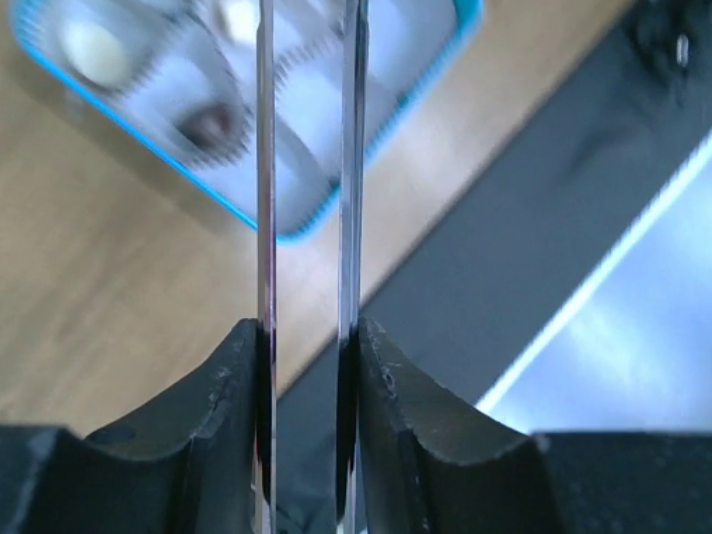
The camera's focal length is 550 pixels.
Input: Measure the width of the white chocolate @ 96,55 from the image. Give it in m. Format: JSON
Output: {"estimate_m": 0.029}
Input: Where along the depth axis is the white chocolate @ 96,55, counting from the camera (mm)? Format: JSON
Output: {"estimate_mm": 305}
